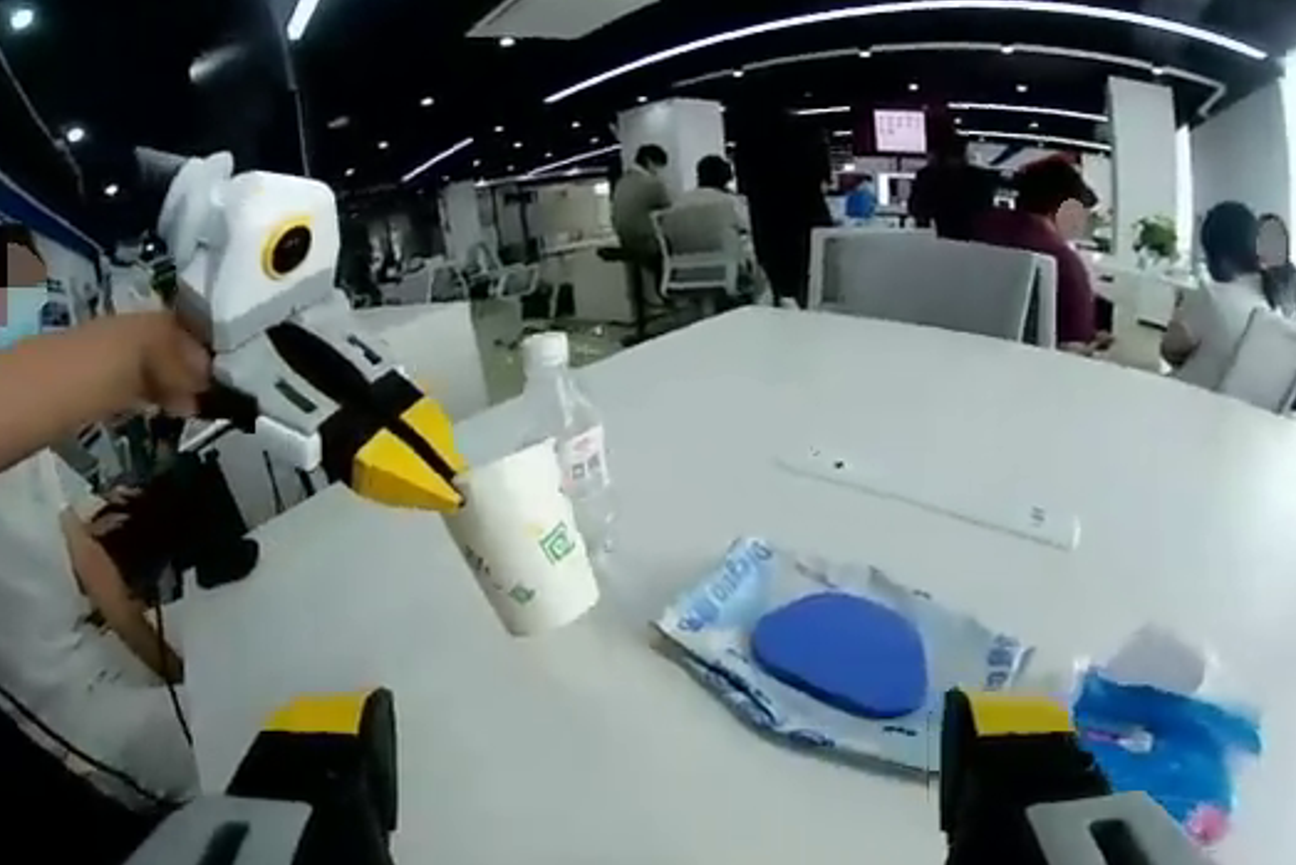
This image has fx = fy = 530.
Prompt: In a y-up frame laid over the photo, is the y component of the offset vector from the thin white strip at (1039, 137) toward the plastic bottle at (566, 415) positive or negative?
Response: Negative.

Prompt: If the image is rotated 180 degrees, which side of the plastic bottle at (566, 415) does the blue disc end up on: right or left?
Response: Left.

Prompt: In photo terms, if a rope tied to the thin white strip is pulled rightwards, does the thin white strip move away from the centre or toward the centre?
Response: Away from the centre.

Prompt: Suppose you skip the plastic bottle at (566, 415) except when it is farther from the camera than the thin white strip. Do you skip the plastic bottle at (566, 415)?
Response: Yes.

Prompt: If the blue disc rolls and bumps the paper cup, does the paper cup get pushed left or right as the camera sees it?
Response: Left.

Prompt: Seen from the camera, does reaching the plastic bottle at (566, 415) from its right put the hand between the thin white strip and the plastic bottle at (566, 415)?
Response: Yes.

